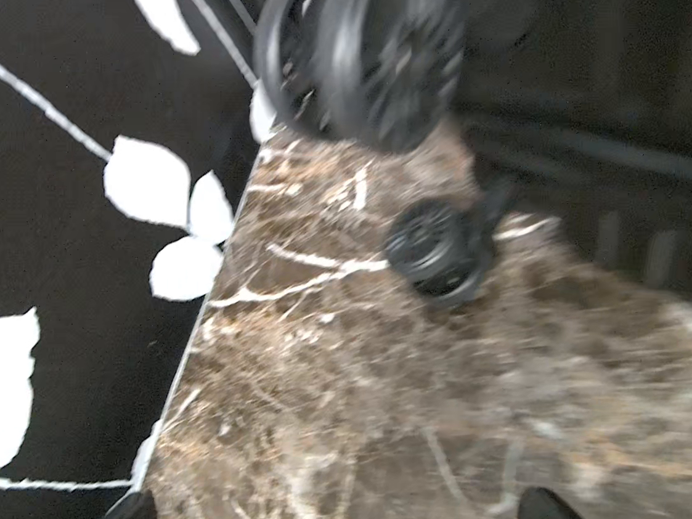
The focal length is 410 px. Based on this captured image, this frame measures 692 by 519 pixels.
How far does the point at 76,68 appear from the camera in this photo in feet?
1.070

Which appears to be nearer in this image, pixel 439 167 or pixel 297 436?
pixel 297 436

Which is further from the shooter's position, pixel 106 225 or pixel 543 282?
pixel 106 225

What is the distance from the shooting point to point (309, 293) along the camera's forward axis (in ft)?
1.040

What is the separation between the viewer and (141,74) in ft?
1.233

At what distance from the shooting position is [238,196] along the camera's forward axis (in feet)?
1.552

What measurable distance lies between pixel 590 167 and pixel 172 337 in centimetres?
36.6

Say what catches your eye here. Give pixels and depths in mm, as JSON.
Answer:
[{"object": "wheel", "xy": [439, 253], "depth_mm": 228}]

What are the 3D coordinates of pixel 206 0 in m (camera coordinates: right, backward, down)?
(-0.148, -0.444, -0.256)

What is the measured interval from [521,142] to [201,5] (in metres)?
0.412

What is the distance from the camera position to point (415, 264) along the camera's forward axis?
0.765 feet

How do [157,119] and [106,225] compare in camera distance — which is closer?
[106,225]

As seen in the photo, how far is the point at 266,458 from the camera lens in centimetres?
26.6

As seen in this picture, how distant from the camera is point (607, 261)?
21.5 centimetres

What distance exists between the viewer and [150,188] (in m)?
0.382

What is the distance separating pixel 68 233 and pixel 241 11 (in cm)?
31.2

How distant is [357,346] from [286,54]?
7.48 inches

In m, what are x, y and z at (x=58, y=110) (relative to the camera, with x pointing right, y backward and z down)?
(-0.219, -0.313, -0.106)
